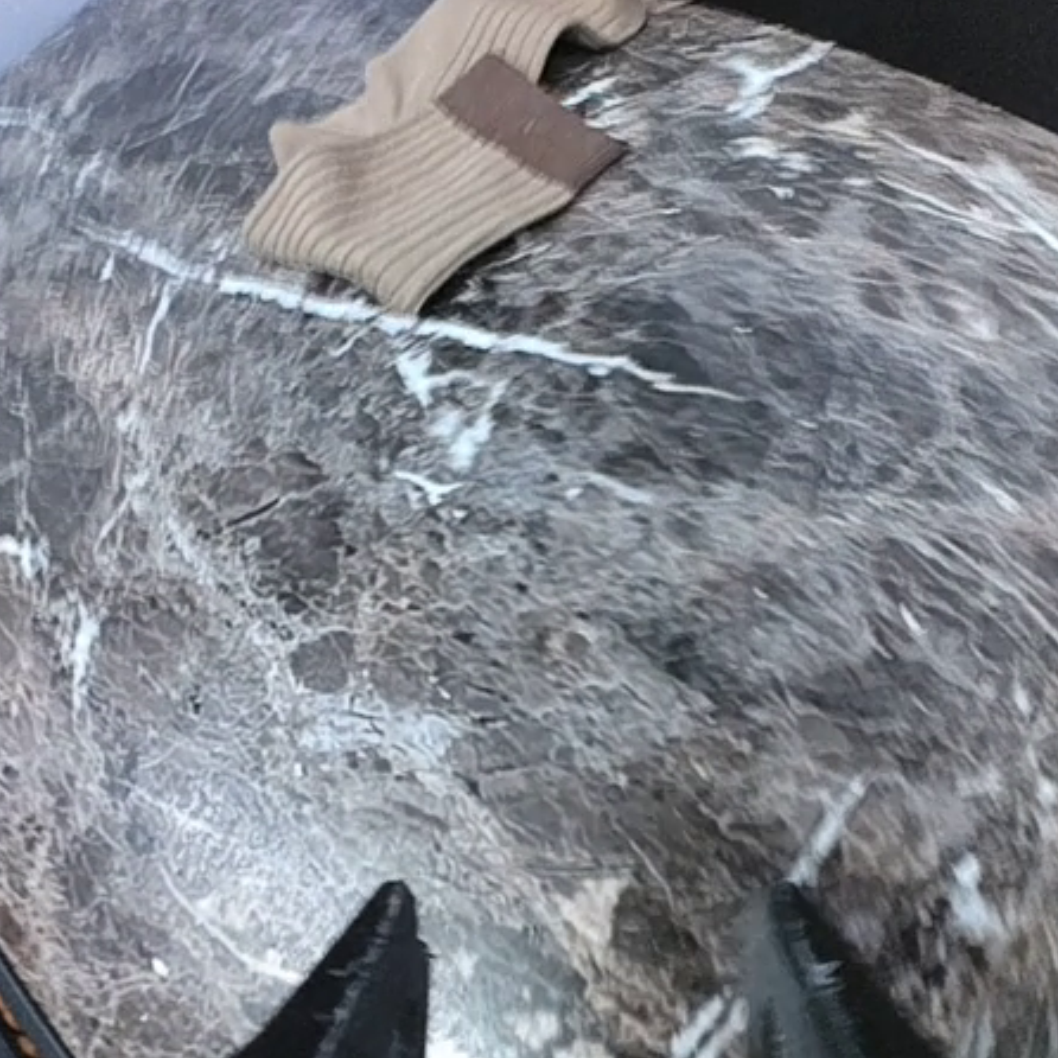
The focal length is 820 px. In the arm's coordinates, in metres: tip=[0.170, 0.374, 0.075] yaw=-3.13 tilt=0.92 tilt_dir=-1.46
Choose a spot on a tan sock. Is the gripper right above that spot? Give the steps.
Tan sock: at (390, 209)
Where the gripper would land: (633, 909)
Offset right in the picture ≈ -0.070 m
Offset up in the picture ≈ 0.195 m
Picture right, in the arm's axes = (cos(yaw), sin(yaw)) = (cos(-3.13), sin(-3.13)) = (-1.000, -0.012)
Picture up, in the arm's axes = (-sin(yaw), cos(yaw)) = (0.012, -1.000)
Move = offset right × picture right + offset up × picture up = -0.070 × (-1.000, -0.012) + 0.195 × (0.012, -1.000) = (0.072, -0.194) m
Goal = tip + move = (0.170, 0.374) + (0.072, -0.194) = (0.242, 0.180) m
Length of the move = √(0.072² + (-0.194)²) = 0.207 m
Lined up (within 0.02 m)? 0.207 ≥ 0.02, so no
